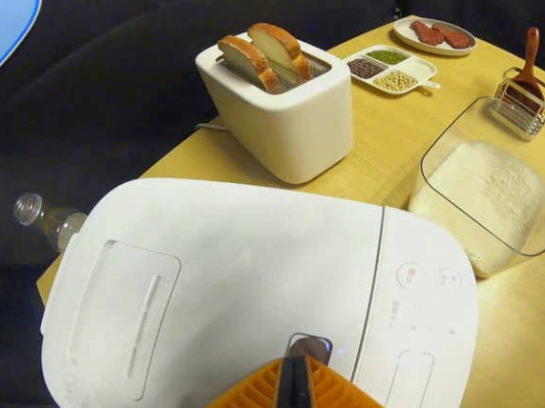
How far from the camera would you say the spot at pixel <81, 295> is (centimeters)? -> About 16.7 cm
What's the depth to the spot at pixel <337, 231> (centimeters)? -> About 17.3 cm
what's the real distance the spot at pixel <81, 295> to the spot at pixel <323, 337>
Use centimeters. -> About 15.8 cm
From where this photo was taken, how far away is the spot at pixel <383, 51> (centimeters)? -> About 54.3 cm
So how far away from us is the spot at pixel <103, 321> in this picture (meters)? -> About 0.157 m
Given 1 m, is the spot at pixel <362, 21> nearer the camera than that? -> Yes
